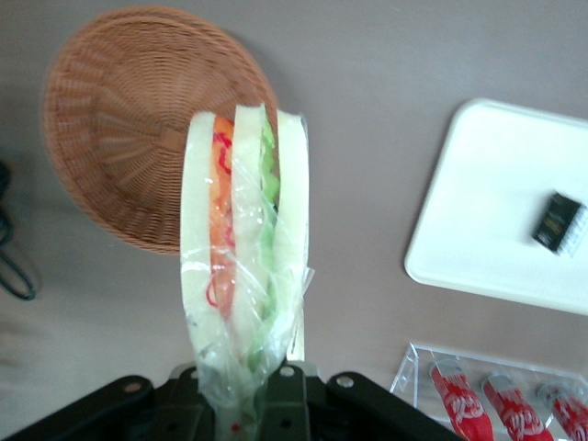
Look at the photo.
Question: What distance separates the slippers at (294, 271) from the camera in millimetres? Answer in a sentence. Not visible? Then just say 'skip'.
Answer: skip

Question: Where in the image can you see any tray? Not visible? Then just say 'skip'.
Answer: (478, 220)

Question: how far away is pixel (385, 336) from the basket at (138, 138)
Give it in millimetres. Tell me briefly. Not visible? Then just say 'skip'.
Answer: Looks like 477 mm.

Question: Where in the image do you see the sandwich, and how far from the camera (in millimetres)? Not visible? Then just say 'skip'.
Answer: (243, 239), 124 mm

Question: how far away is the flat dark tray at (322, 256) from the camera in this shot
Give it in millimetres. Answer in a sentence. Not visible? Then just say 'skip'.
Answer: skip

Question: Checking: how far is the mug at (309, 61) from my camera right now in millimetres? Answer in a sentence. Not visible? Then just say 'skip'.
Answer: skip

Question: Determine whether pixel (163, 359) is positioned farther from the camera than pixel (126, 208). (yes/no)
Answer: yes

